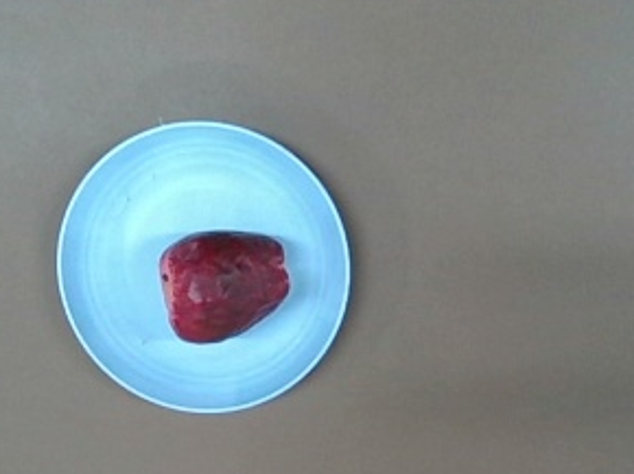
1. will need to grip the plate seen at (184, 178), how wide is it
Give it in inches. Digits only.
7.8
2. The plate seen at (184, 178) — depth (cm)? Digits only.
57.6
